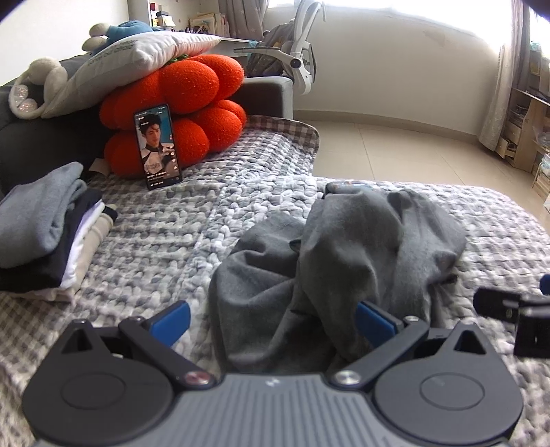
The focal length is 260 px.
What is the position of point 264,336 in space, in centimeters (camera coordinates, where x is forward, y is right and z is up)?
(18.4, -0.6, -7.0)

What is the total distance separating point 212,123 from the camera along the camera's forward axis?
50.6cm

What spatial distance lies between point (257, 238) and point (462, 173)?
168.8cm

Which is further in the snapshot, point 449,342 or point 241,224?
point 241,224

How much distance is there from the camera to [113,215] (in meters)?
0.376

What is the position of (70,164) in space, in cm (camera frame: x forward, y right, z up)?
(27.9, -29.7, 11.5)

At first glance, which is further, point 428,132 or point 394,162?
point 428,132

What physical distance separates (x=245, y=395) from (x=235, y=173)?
0.458 meters

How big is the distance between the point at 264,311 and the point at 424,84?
2346 mm

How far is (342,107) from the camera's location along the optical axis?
1.942m

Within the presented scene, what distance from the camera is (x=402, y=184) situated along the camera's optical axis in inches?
15.77

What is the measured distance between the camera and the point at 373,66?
1630 millimetres

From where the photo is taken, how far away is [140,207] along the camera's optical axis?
0.414 metres

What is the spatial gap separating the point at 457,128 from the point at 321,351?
250.6 centimetres

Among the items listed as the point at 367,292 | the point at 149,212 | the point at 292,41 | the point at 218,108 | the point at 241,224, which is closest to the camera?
the point at 367,292

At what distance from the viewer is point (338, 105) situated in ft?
6.359

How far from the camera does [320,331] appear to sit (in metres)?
0.189

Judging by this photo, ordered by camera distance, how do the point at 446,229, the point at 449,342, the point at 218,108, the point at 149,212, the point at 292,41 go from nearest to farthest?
the point at 449,342 → the point at 446,229 → the point at 149,212 → the point at 218,108 → the point at 292,41

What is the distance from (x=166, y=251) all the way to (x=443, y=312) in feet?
1.091

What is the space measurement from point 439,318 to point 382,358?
0.508 ft

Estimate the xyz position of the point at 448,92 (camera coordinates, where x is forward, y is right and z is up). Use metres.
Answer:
(1.545, 1.514, 1.295)

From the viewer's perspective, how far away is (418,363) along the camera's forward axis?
60 mm

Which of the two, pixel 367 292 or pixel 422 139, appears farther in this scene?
pixel 422 139
